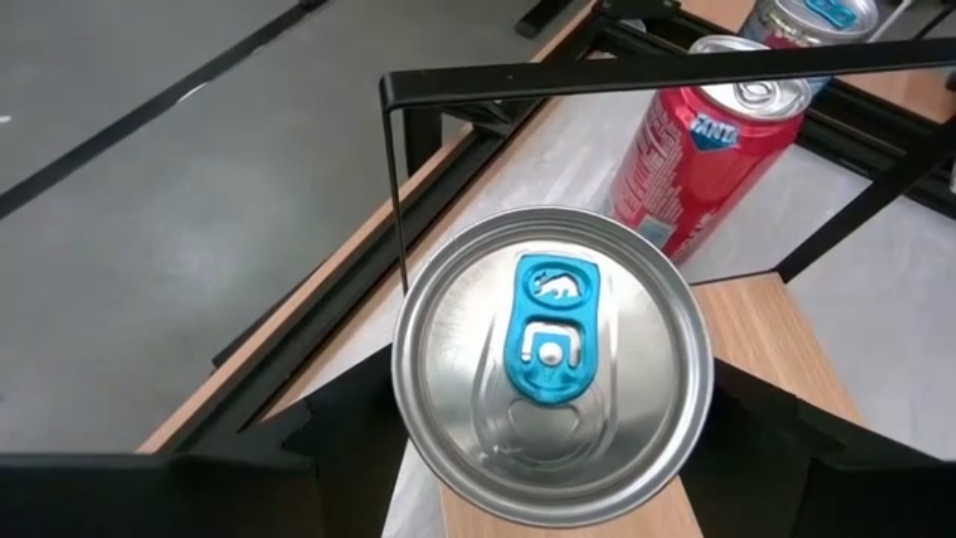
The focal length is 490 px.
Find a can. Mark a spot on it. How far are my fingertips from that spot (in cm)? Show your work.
Where the fingertips would meet: pixel (527, 358), depth ≈ 11.0 cm
Can: pixel (553, 360), depth ≈ 8.3 cm
Forward = object depth - fingertip depth = 8.3 - 11.0 = -2.7 cm
Right of the fingertips ≈ 0.2 cm
Down from the fingertips ≈ -0.4 cm
Total distance = √(forward² + right² + down²) = √((-2.7)² + 0.2² + (-0.4)²) = 2.7 cm
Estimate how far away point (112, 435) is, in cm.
101.7
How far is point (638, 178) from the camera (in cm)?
25.4
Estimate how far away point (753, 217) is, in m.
0.333
